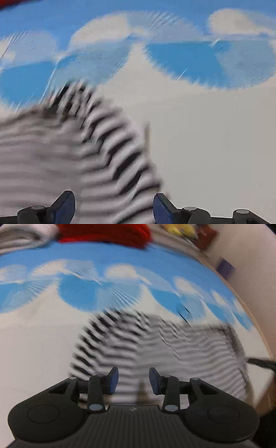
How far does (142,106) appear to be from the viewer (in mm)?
331

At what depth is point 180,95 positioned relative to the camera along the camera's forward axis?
34.4 centimetres

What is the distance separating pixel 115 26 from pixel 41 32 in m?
0.189

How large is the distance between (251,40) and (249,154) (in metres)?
0.295

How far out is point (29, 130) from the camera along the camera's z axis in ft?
0.821

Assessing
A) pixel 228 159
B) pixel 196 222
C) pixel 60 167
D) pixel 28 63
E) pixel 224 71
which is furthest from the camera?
pixel 28 63

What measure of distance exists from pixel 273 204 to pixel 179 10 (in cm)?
49.1

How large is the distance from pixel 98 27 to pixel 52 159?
0.378 meters

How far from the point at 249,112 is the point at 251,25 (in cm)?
30.5

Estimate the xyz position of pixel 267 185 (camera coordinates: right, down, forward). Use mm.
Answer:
(154, 80, 238)

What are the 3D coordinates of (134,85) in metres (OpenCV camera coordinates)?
(-0.006, -0.041, 0.365)

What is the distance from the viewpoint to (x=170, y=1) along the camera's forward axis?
0.604 m

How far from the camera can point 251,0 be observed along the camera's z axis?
2.046 feet

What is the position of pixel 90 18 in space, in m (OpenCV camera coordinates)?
(-0.113, -0.237, 0.561)

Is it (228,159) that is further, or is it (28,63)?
(28,63)

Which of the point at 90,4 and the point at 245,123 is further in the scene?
the point at 90,4

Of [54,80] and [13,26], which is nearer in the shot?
[54,80]

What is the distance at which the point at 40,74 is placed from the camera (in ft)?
1.370

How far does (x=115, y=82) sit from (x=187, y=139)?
6.00 inches

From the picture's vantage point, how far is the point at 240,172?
25.3cm

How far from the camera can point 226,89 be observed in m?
0.350

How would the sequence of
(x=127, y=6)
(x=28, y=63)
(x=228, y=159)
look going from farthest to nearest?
(x=127, y=6), (x=28, y=63), (x=228, y=159)

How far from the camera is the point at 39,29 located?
560mm
